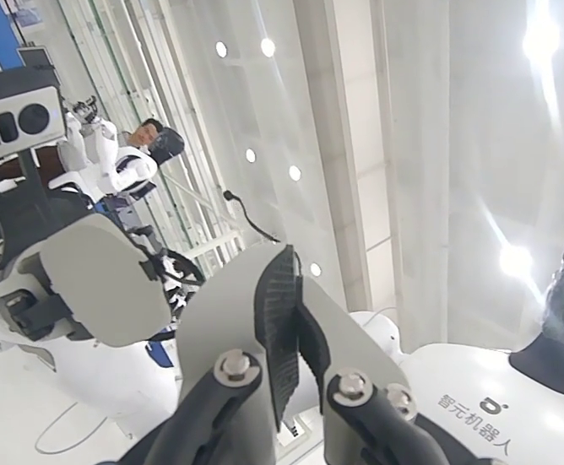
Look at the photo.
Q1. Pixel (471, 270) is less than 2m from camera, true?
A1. No

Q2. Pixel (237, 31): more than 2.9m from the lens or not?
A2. Yes

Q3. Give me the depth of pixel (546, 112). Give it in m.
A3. 3.3m

